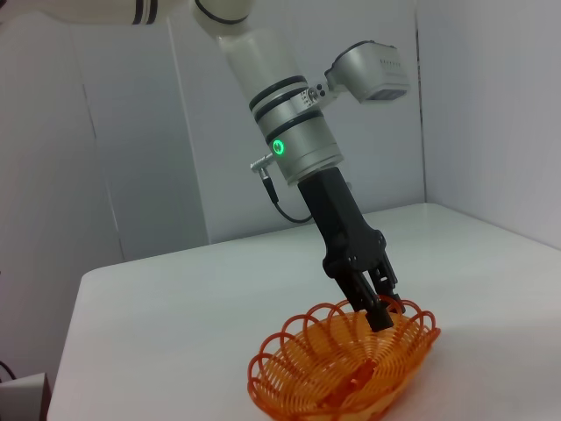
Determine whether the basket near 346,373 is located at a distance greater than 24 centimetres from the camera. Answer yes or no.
Yes.
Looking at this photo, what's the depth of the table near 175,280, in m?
The table near 175,280 sits about 0.727 metres away.
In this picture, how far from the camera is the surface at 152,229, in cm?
Roughly 120.9 centimetres.
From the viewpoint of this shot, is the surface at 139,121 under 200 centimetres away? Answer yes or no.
Yes.
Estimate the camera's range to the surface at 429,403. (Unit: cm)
It's roughly 40.5 centimetres from the lens.
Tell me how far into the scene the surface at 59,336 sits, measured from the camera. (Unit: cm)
Maybe 122.6 centimetres.
